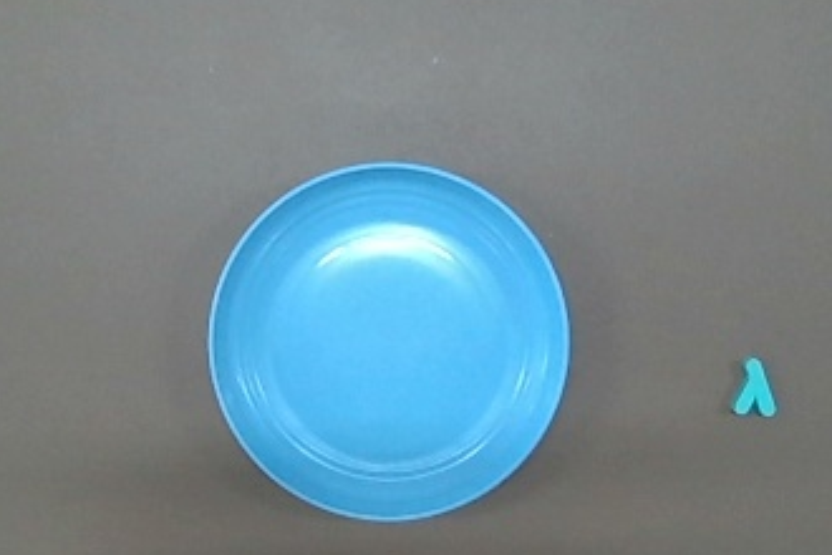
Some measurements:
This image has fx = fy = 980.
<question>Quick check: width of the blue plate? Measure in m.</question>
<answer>~0.198 m.</answer>
